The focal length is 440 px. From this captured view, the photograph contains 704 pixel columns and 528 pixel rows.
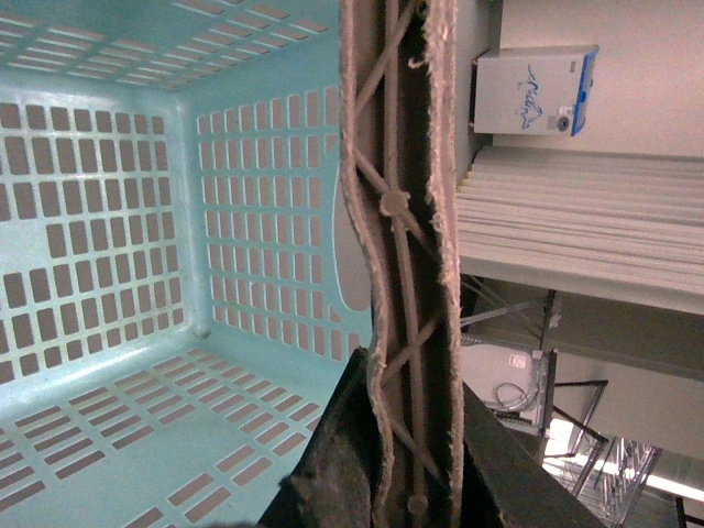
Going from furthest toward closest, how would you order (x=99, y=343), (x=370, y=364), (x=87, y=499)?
(x=99, y=343) → (x=87, y=499) → (x=370, y=364)

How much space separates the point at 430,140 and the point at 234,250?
0.292 m

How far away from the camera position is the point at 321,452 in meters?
0.066

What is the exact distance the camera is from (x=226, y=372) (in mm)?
339

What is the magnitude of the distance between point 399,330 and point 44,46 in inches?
10.26

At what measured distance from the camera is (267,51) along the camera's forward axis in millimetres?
271

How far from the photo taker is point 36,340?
286mm

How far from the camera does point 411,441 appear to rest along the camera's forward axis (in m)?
0.073

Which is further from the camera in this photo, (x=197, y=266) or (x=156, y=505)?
(x=197, y=266)

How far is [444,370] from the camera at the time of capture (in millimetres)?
73

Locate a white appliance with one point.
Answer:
[536, 90]

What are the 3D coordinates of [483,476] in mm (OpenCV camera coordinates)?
(19, 30, 63)

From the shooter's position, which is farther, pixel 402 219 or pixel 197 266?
pixel 197 266

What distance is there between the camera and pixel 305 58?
0.862 feet

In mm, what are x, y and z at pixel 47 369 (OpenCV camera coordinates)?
(-205, 68, 293)

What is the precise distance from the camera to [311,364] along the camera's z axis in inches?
12.79

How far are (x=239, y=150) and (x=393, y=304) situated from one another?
273mm

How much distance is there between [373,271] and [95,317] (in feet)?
1.003
